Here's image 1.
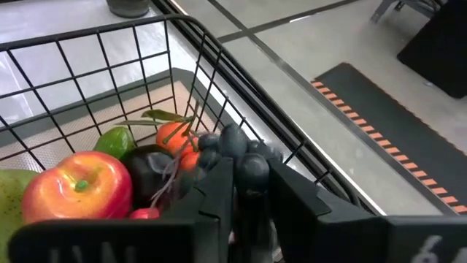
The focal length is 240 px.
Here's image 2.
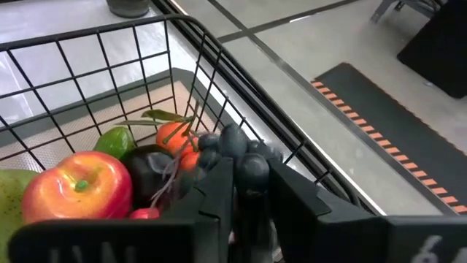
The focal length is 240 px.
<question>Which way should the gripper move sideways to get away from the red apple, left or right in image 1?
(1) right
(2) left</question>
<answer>1</answer>
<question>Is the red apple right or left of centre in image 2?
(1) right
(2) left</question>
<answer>2</answer>
